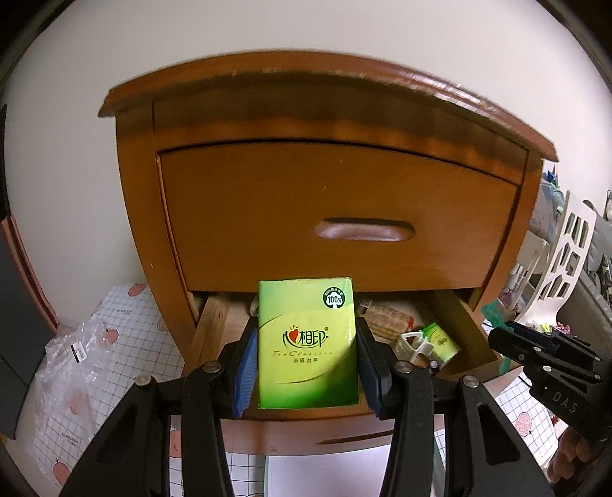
the spot at pixel 371,337 depth from viewpoint (cm) = 10
depth of the spot at pixel 217,148 (cm) = 16
farther one between the spot at pixel 422,105 and the spot at pixel 380,411 = spot at pixel 422,105
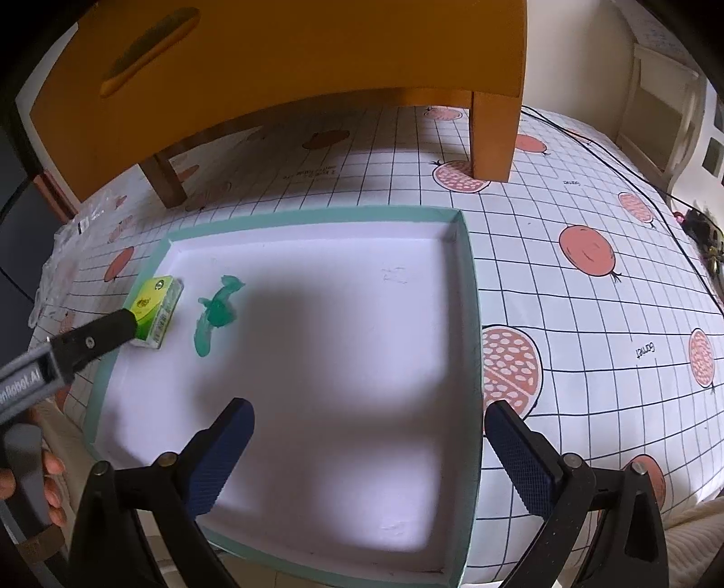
the spot at pixel 555,142 depth from viewpoint (cm) = 30
depth of the spot at pixel 309,266 (cm) = 21
farther one between the spot at pixel 369,387 and the spot at pixel 263,333 = spot at pixel 263,333
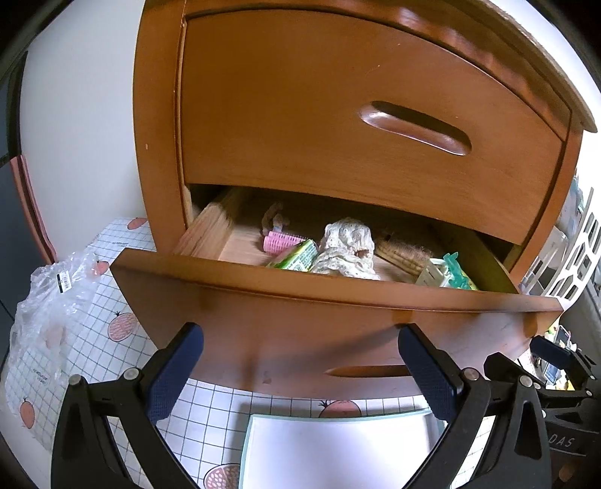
the spot at pixel 250,283 depth from viewpoint (cm) = 10
depth of the spot at pixel 482,333 (cm) = 11
farther one between the spot at pixel 354,193 and the spot at pixel 209,411 = spot at pixel 209,411
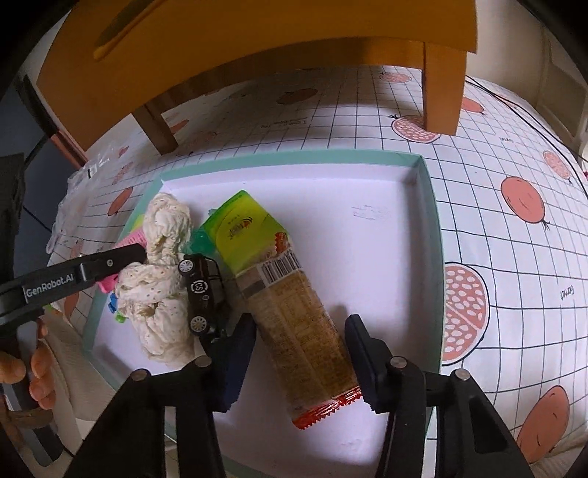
the spot at pixel 430,282 depth from viewpoint (cm) = 12
depth of the spot at pixel 273,78 (cm) = 43
farther one between the spot at pixel 176,145 and the spot at pixel 203,173 = spot at pixel 176,145
